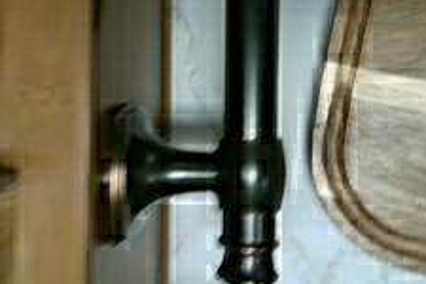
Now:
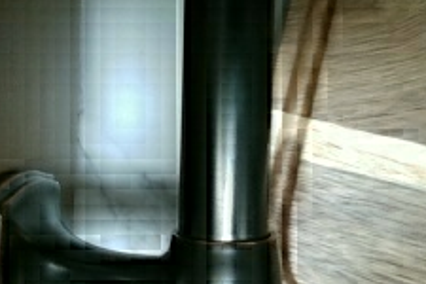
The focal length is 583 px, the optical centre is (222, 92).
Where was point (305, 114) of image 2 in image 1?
[354, 64]
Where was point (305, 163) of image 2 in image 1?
[355, 100]
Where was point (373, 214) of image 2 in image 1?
[405, 135]
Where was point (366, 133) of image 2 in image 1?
[398, 77]
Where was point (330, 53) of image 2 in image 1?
[372, 21]
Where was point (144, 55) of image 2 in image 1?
hidden
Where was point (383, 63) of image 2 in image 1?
[410, 26]
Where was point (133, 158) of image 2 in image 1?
hidden
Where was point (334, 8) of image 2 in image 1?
out of view
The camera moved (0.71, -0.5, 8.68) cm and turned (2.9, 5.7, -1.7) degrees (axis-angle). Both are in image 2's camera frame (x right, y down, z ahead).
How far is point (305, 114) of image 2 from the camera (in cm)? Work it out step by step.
Match in image 1: (354, 64)
Lens distortion: small
Without the rotation = (354, 64) rotated by (-2.9, -5.7, 1.7) degrees = (294, 97)
Shift in y = 97 - 114 = -17 px
Pixels from centre = 97 - 92 = 5 px
Depth = (focal length × move down - pixels from centre × move ahead) / shift = (583 × (-0.5) - 5 × 8.68) / (-17) = (-291.5 - 43.4) / (-17) = -334.9 / (-17) = 19.7 cm
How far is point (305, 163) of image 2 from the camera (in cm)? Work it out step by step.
Match in image 1: (355, 100)
Lens distortion: small
Without the rotation = (355, 100) rotated by (-2.9, -5.7, 1.7) degrees = (295, 132)
Shift in y = 132 - 163 = -31 px
Pixels from centre = 132 - 92 = 40 px
Depth = (focal length × move down - pixels from centre × move ahead) / shift = (583 × (-0.5) - 40 × 8.68) / (-31) = (-291.5 - 347.2) / (-31) = -638.7 / (-31) = 20.6 cm
